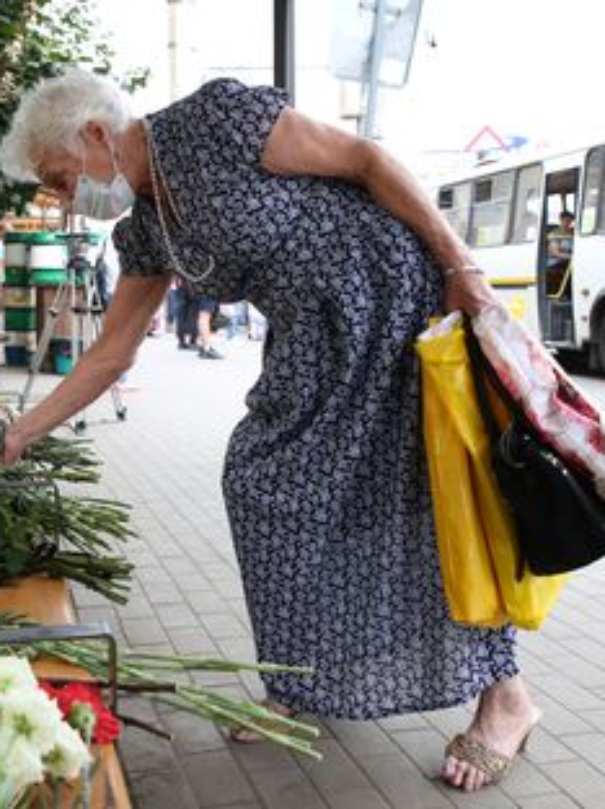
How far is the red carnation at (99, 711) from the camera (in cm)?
182.5
